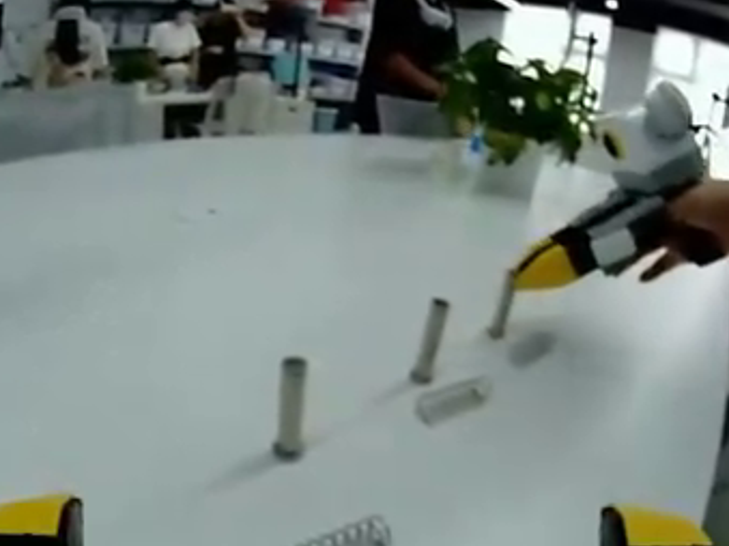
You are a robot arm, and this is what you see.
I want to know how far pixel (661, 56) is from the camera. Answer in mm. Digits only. 3705
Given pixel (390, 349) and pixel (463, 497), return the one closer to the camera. pixel (463, 497)
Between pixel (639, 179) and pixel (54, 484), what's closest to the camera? pixel (54, 484)
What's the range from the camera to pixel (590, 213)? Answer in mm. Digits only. 353
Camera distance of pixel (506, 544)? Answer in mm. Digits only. 181
